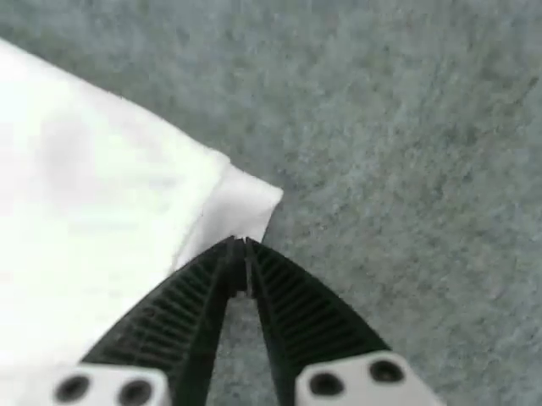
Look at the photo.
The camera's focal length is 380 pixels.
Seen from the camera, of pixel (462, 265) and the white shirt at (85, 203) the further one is pixel (462, 265).
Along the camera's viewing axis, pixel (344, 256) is 0.136 m out.
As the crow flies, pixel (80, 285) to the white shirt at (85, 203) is 0.027 m.
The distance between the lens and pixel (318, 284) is 0.107 m.
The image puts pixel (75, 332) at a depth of 0.127 m.
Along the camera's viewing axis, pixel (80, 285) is 0.125 m out.
